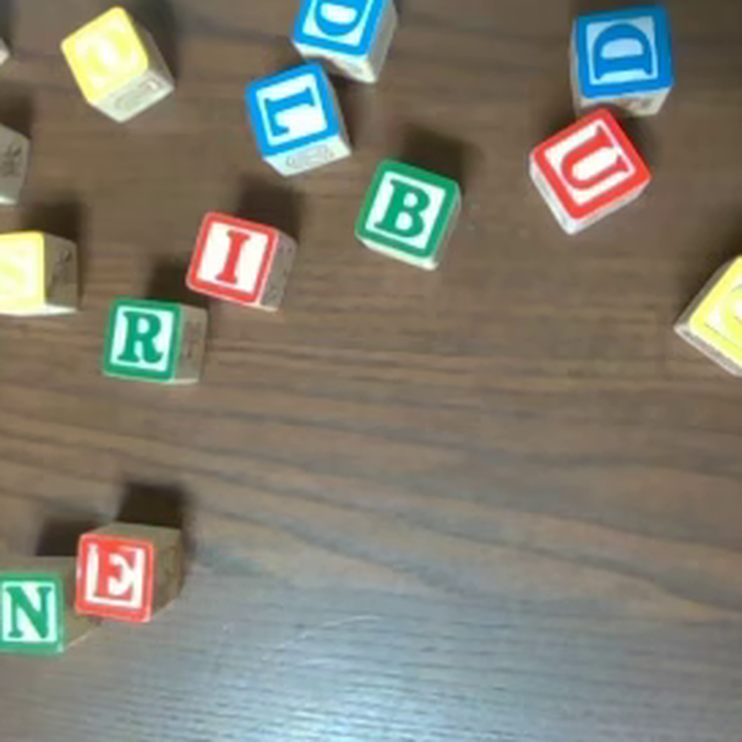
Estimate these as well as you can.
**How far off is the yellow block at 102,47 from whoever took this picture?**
Around 35 cm

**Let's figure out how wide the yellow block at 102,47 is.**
Around 3 cm

